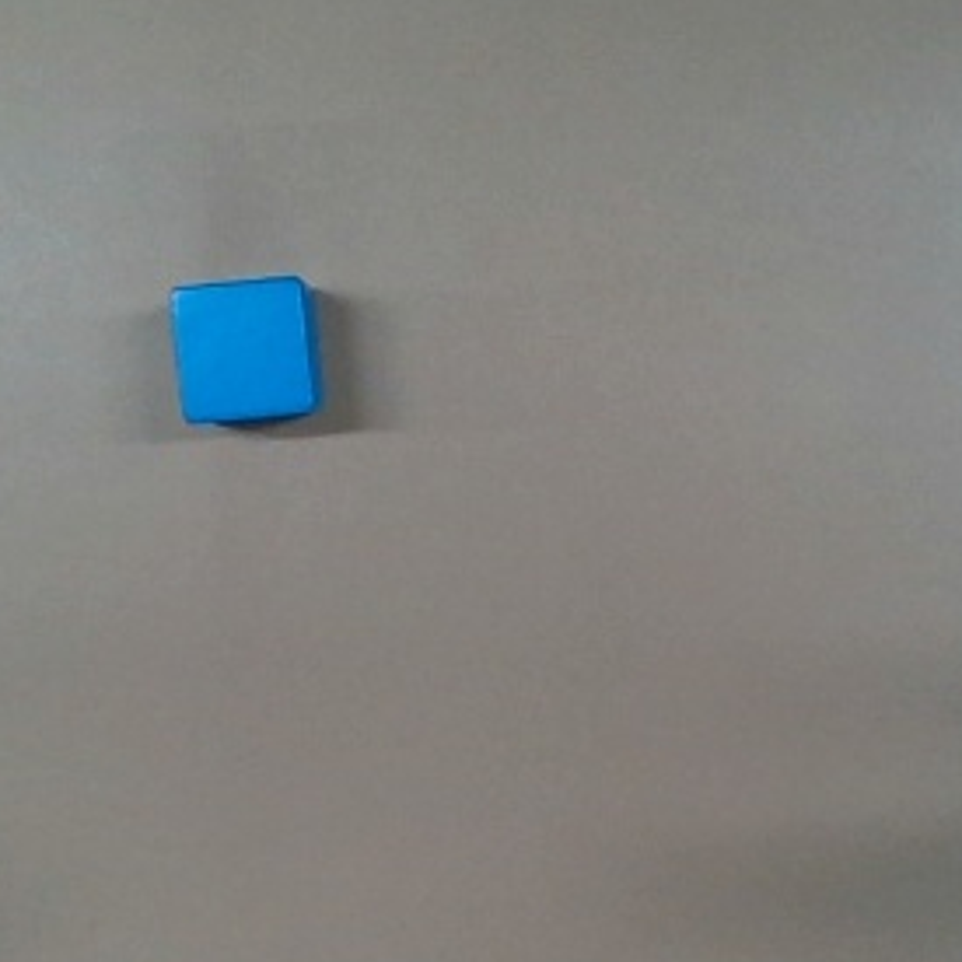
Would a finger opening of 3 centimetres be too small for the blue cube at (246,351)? yep
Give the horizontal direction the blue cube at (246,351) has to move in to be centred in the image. right
